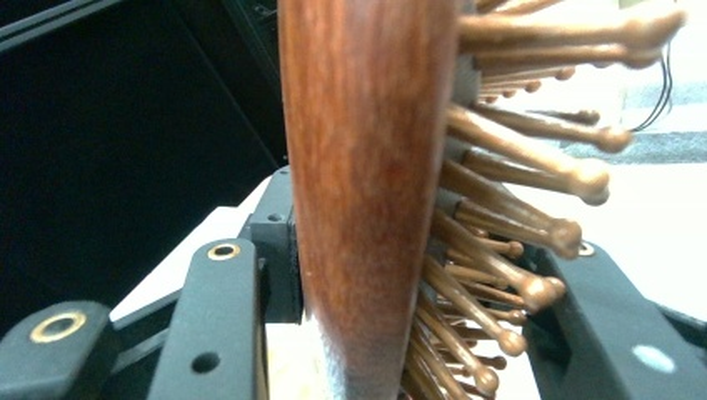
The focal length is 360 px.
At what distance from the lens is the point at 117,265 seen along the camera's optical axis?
1.04 metres

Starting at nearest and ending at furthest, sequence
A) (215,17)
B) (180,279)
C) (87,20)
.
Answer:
(180,279), (87,20), (215,17)

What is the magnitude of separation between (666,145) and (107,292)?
1.77m

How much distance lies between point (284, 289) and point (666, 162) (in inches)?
55.90

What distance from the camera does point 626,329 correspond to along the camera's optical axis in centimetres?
5.7

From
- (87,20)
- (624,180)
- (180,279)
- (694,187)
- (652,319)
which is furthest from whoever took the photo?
(87,20)

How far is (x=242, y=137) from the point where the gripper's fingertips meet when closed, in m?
1.25

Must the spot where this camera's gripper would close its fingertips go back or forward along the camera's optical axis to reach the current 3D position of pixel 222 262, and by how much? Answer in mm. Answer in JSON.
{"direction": "back", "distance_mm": 39}

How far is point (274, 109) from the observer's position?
1.30 m

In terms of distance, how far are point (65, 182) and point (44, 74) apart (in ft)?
0.87

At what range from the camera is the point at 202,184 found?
1.19 metres

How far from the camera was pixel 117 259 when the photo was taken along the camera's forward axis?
104.2 centimetres

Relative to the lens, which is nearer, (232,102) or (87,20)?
(87,20)

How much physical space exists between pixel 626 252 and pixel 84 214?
1.16 metres

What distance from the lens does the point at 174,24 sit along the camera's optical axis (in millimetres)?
1068

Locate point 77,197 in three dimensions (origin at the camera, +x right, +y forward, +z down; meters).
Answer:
(-0.729, 0.952, -0.005)

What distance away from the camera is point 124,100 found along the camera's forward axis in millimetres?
992

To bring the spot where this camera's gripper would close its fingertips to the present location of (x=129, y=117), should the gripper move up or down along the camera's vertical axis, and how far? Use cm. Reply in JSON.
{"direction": "up", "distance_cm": 23.6}

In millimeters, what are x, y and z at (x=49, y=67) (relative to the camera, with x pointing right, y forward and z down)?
(-726, 860, -316)

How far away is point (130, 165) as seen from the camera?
40.47 inches

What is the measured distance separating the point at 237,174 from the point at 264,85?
32.2cm

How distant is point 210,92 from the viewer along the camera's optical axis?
1.18 meters

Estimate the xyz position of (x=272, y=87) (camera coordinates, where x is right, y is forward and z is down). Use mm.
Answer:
(-279, 1255, -389)

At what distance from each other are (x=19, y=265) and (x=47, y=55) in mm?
519

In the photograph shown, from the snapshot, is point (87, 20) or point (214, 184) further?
point (214, 184)

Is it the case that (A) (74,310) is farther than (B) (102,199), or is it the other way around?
(B) (102,199)

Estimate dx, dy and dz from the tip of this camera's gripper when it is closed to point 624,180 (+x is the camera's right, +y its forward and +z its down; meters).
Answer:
(0.208, 0.175, -0.022)
